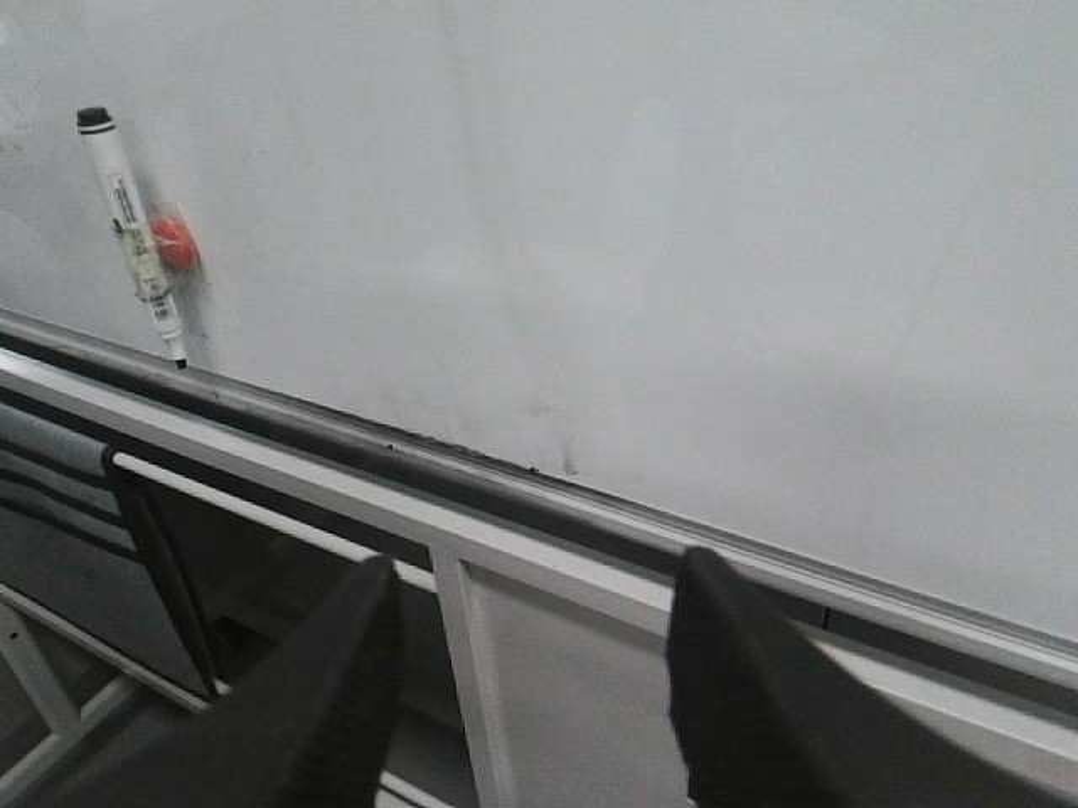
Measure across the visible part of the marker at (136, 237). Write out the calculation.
Physical size ≈ 13.5 cm
Edge pixels: (90, 108), (182, 367)
Size in the image = √((182 - 90)² + (367 - 108)²) = 275 px
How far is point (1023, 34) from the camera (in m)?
0.198
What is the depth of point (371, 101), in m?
0.307
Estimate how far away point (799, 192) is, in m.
0.244
